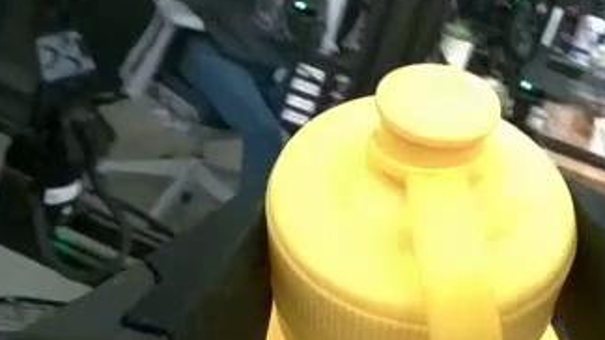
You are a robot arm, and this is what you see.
Q1. Measure the straight-line distance from the yellow bottle @ 413,253 to point 342,269.
A1. 0.4 inches

Q2. camera to the yellow bottle @ 413,253 distance pls
1) 3.2 inches
2) 6.7 inches
A2. 1) 3.2 inches

Q3. depth of point 228,92 relative to point 342,269, how much more
1) 43.1 inches
2) 138.4 inches
3) 248.0 inches
4) 77.2 inches
A3. 4) 77.2 inches

Q4. Ranking point 165,96 and point 236,212 by distance from the camera, which comes out farther?
1) point 165,96
2) point 236,212
A4. 1) point 165,96

Q5. I need the actual distance from point 236,212 to point 230,137, not the on-screen one.
1) 82.2 inches
2) 133.8 inches
A5. 1) 82.2 inches

Q6. What's the camera's distance to point 415,83?
1) 5.6 inches
2) 3.5 inches
3) 14.4 inches
4) 9.0 inches
A6. 2) 3.5 inches

Q7. Out of point 230,137 and point 307,335, which is closer in?
1) point 230,137
2) point 307,335
A7. 2) point 307,335

